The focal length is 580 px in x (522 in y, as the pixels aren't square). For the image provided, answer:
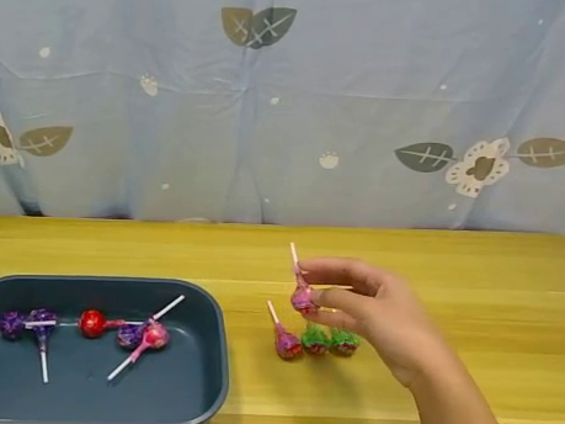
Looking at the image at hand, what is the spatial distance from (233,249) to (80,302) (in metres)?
0.211

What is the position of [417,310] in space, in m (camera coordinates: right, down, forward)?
(0.096, 0.080, 0.471)

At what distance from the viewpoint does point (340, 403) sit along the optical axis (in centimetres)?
58.5

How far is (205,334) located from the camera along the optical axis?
594 mm

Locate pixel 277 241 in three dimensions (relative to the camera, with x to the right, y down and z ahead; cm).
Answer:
(-0.9, 4.0, 74.5)

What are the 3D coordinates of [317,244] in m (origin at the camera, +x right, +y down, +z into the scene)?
(0.040, 0.043, 0.749)

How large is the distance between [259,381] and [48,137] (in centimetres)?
35.7

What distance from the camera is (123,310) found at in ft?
1.943

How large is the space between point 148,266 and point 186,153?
153 millimetres

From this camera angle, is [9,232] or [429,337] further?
[9,232]

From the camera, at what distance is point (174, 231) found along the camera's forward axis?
0.719 meters

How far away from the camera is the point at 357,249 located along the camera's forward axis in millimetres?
751

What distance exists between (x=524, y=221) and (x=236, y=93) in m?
0.429

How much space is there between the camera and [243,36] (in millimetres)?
555

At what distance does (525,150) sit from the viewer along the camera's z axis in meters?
0.771

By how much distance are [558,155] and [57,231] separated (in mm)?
599

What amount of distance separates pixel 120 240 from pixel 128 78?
23.1cm

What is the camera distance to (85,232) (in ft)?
2.259

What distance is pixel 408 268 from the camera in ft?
2.392
